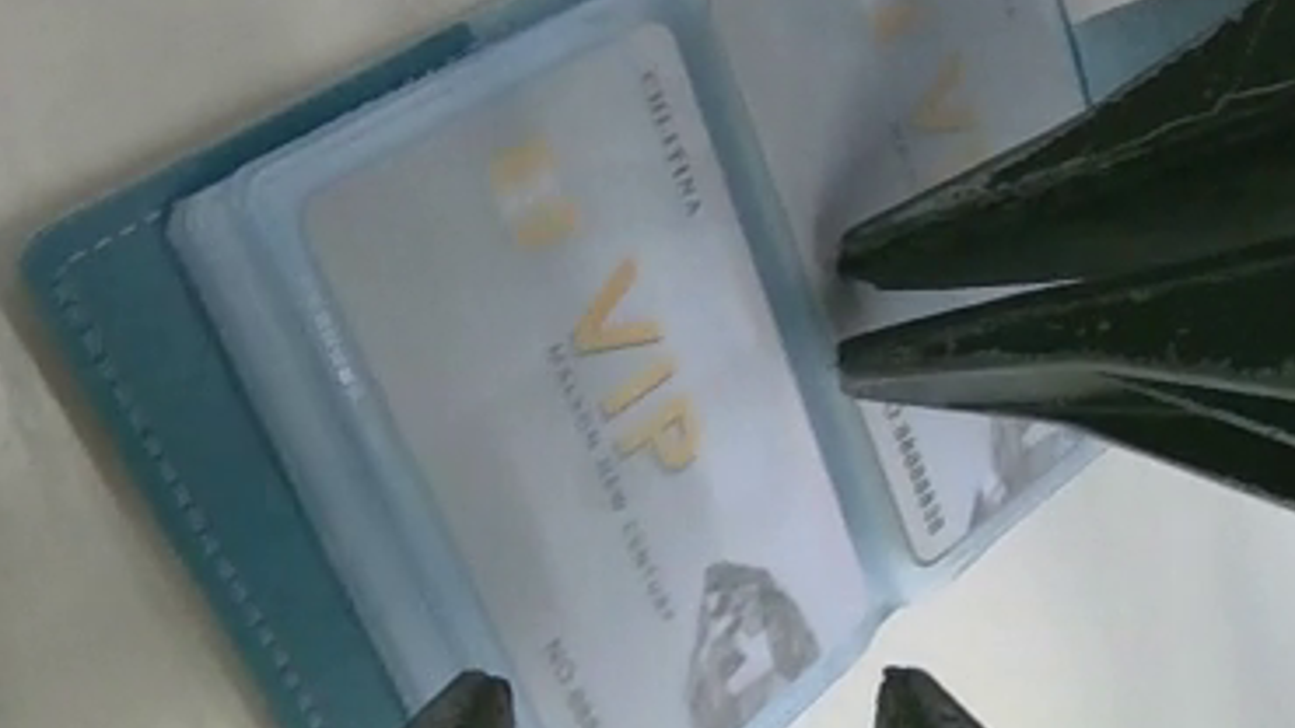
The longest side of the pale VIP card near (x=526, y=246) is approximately 85 mm.
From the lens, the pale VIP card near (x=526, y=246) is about 171 mm away.
